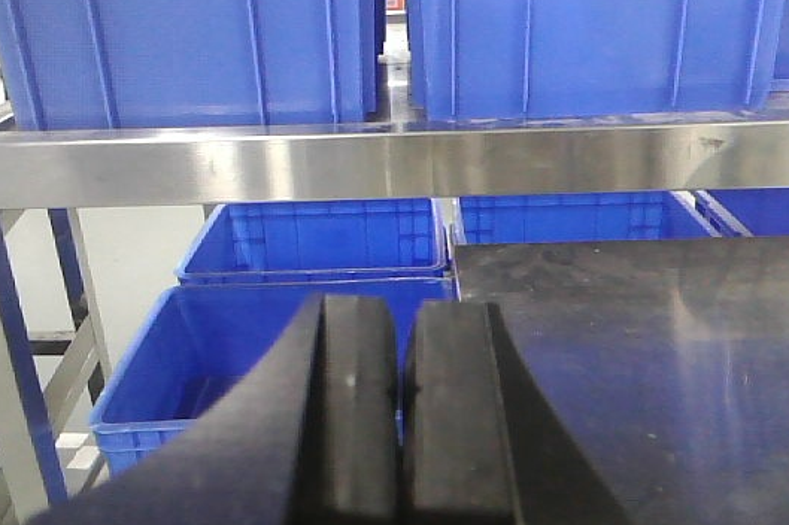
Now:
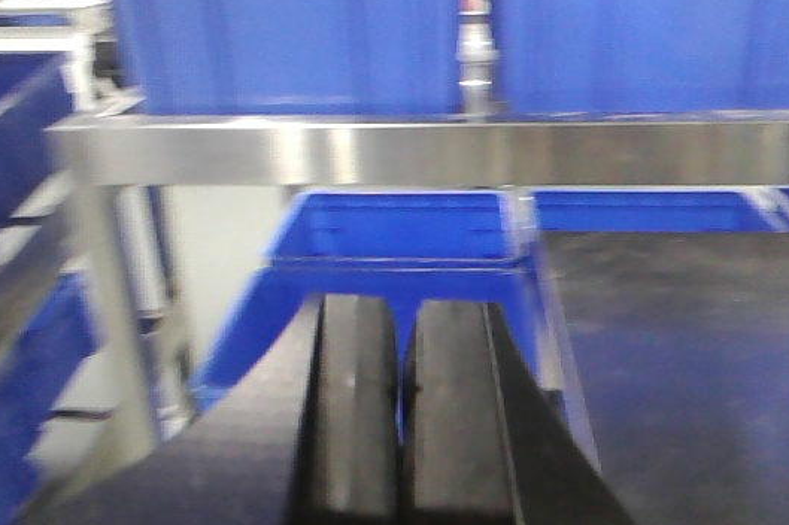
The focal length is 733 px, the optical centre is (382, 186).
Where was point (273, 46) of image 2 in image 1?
[170, 52]
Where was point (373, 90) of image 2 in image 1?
[282, 98]
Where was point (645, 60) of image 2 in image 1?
[564, 62]
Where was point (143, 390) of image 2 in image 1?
[35, 428]
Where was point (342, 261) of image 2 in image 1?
[263, 276]
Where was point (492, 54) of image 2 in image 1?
[409, 55]
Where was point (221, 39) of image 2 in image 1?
[110, 45]
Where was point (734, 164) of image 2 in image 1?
[657, 169]
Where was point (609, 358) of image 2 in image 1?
hidden
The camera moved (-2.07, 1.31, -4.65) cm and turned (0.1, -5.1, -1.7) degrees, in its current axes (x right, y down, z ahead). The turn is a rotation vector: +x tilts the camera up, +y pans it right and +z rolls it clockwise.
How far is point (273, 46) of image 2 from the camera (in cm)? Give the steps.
In image 1: (170, 52)
Lens distortion: small
With the camera's turn undone = (170, 52) rotated by (-0.1, 5.1, 1.7) degrees = (243, 51)
Shift in x = 243 - 273 = -30 px
Pixels from centre = 243 - 382 = -139 px
Depth = (focal length * move right - pixels from centre * move ahead) / shift = (733 * (-2.07) - (-139) * (-4.65)) / (-30) = (-1517.31 - 646.35) / (-30) = -2163.66 / (-30) = 72.1 cm
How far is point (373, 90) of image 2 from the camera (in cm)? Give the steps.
In image 1: (282, 98)
Lens distortion: small
With the camera's turn undone = (282, 98) rotated by (-0.1, 5.1, 1.7) degrees = (350, 98)
Shift in x = 350 - 373 = -23 px
Pixels from centre = 350 - 382 = -32 px
Depth = (focal length * move right - pixels from centre * move ahead) / shift = (733 * (-2.07) - (-32) * (-4.65)) / (-23) = (-1517.31 - 148.8) / (-23) = -1666.11 / (-23) = 72.4 cm
